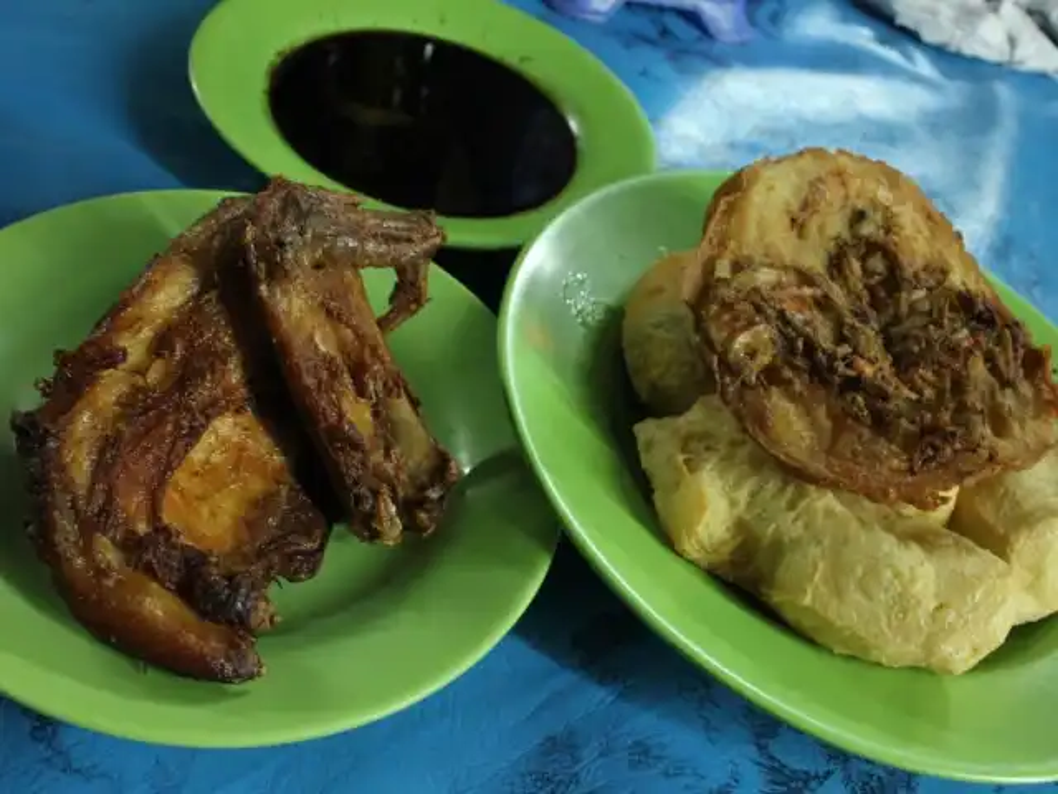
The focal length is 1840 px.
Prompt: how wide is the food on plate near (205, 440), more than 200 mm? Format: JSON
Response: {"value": false}

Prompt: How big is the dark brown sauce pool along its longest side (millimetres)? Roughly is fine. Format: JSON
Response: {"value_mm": 128}

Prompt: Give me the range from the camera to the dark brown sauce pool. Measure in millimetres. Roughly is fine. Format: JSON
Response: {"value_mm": 750}

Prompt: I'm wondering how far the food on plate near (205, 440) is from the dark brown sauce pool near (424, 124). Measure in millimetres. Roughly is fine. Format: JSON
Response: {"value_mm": 250}

